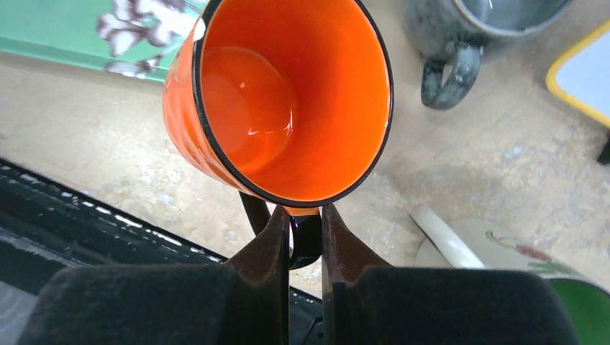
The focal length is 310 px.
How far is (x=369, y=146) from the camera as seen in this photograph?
0.138 m

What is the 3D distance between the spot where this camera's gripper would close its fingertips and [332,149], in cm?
3.2

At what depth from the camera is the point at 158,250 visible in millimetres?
296

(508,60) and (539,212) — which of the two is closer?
(508,60)

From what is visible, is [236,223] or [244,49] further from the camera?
[236,223]

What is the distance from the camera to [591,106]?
0.242 m

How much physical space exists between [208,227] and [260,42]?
0.619ft

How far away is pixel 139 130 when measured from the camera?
0.908 feet

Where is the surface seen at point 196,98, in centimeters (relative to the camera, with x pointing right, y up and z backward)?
(-3.5, 2.4, -9.4)

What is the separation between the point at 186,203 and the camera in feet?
0.952

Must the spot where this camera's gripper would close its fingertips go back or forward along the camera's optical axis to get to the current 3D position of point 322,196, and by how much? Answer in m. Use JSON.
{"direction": "back", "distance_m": 0.025}

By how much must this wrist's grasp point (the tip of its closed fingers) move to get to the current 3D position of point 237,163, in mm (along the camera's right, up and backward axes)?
(-41, 23, -32)

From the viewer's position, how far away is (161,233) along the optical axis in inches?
11.59

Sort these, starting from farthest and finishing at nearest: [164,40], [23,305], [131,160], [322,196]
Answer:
1. [23,305]
2. [131,160]
3. [164,40]
4. [322,196]

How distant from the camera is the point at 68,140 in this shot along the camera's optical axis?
279mm

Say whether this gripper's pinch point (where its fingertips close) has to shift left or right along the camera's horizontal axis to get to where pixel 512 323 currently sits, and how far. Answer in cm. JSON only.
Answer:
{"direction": "right", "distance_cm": 2.2}

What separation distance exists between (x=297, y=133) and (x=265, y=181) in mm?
44

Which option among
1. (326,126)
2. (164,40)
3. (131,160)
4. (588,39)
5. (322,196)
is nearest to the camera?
(322,196)

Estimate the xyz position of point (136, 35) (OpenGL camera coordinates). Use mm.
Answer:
(-145, 118, -257)

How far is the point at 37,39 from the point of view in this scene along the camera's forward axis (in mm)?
258

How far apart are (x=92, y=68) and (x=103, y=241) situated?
0.515 feet

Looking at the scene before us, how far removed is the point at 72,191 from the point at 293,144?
0.239 meters

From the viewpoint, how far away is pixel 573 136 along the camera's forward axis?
27.4 centimetres

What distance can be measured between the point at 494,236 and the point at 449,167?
0.229 feet

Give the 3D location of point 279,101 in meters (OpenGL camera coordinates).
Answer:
(-0.019, 0.046, -0.189)

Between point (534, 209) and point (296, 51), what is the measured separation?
0.877 feet

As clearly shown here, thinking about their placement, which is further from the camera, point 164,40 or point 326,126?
point 164,40
